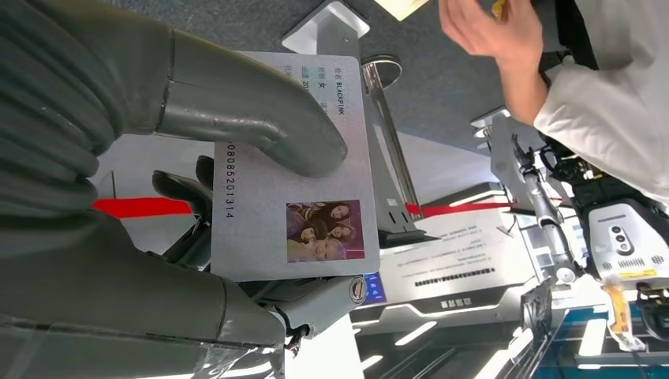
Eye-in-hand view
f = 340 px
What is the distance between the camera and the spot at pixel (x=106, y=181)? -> 8.0 feet
